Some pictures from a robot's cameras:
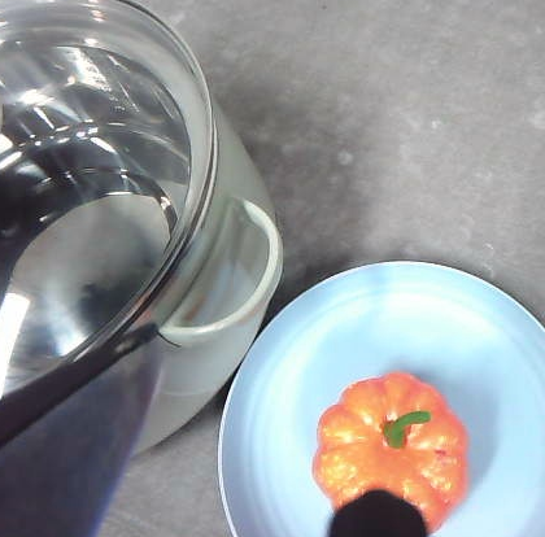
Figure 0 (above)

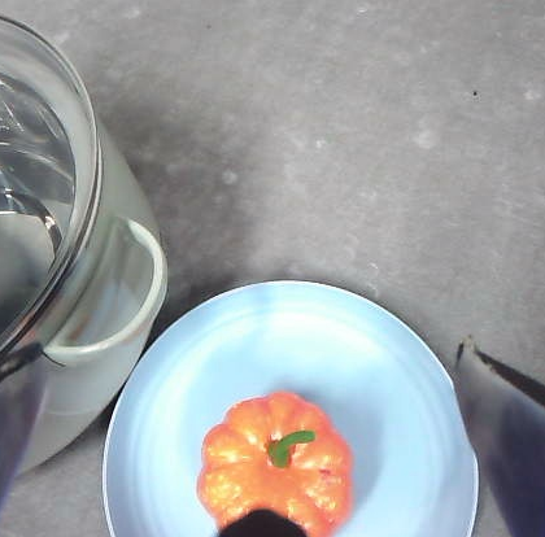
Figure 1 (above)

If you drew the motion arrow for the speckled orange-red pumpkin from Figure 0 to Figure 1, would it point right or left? Left.
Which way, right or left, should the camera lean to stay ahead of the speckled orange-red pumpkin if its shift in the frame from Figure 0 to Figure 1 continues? Left.
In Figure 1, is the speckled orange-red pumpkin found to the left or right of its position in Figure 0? Left.
